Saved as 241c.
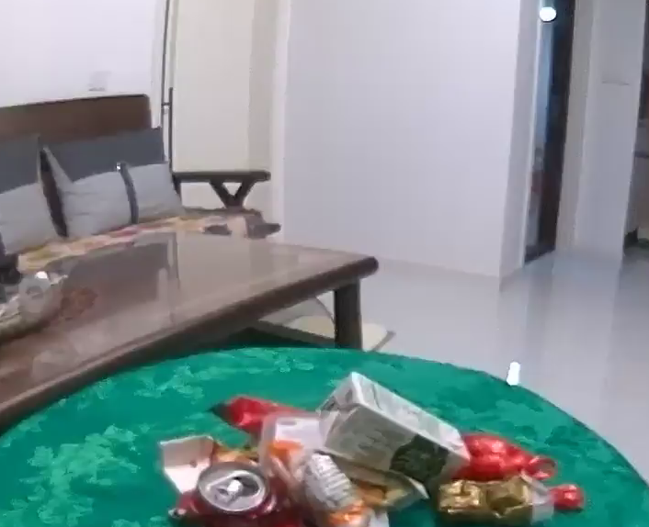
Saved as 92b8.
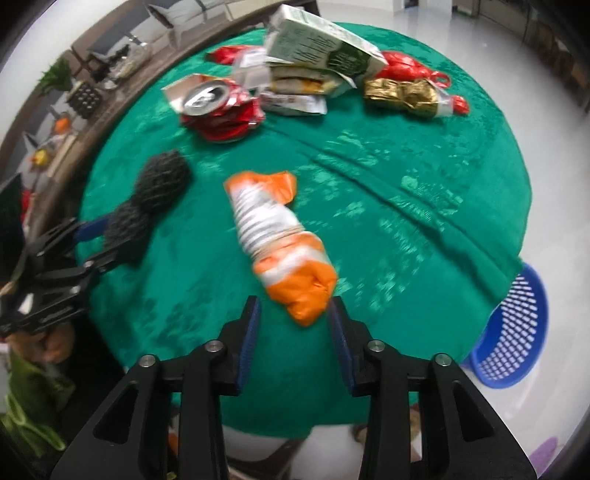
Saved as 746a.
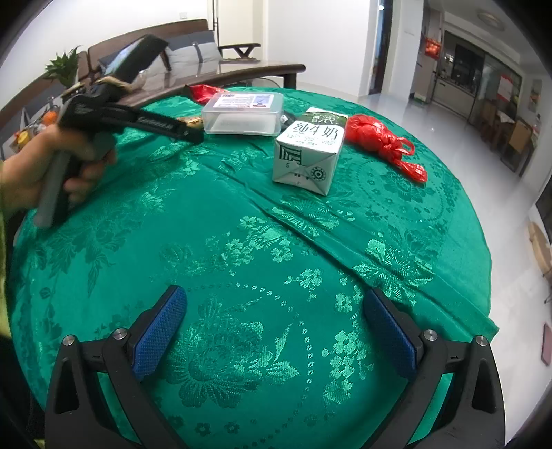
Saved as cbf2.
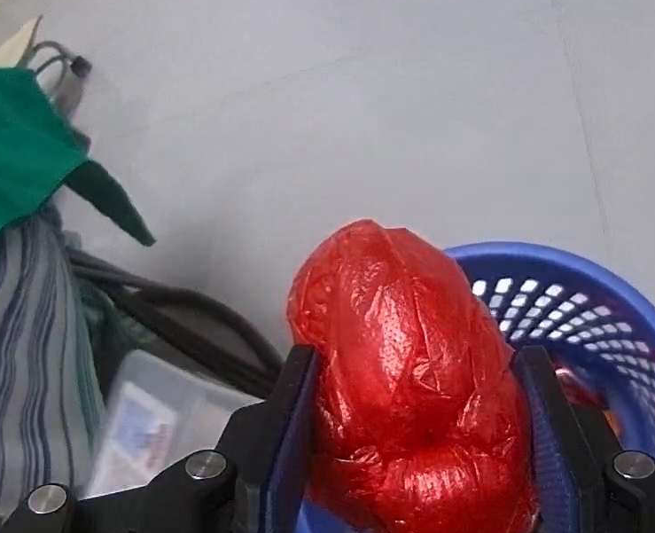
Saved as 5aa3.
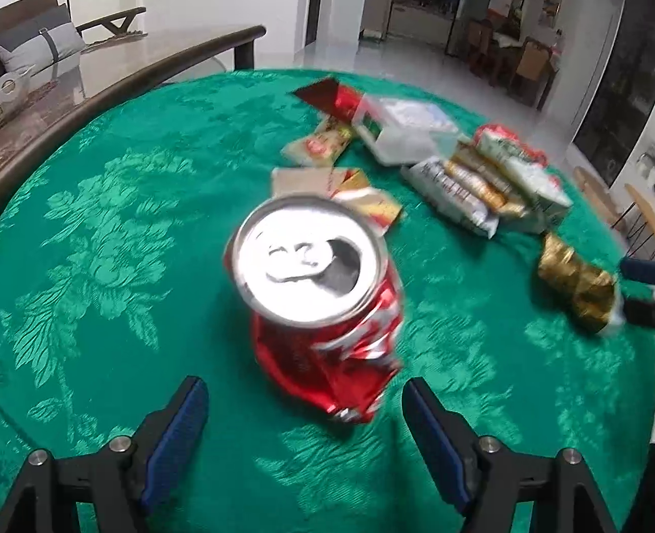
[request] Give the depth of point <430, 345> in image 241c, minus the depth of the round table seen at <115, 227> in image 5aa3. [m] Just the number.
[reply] 1.81
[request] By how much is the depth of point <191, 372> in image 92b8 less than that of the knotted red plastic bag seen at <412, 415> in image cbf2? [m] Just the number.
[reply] 0.04
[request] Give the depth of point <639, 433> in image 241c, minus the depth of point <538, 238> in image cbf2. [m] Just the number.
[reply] 0.76
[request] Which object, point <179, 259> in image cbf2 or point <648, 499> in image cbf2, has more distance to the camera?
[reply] point <179, 259> in image cbf2
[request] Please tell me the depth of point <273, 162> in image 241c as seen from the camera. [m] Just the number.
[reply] 3.42
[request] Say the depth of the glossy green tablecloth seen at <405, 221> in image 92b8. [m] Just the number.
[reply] 0.14
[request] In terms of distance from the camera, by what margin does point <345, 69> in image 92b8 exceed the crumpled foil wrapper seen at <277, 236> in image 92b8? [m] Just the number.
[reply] 0.04
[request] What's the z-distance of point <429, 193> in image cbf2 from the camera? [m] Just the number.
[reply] 0.66
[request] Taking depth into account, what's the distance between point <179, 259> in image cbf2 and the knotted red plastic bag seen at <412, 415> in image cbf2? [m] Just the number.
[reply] 0.79
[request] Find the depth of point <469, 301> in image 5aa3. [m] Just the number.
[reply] 0.17
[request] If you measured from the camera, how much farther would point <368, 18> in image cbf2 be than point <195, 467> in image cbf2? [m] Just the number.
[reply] 0.76
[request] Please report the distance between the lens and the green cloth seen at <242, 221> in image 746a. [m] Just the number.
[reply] 0.14
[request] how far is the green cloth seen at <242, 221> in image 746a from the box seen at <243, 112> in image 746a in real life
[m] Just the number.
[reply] 0.13
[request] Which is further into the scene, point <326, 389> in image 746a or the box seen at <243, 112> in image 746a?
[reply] box seen at <243, 112> in image 746a
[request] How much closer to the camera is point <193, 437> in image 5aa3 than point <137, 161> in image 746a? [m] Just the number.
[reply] 0.12
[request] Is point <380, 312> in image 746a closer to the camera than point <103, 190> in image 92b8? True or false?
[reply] true
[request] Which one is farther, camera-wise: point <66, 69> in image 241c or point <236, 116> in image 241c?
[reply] point <236, 116> in image 241c
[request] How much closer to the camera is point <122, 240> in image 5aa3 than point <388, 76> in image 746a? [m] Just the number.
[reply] 2.20
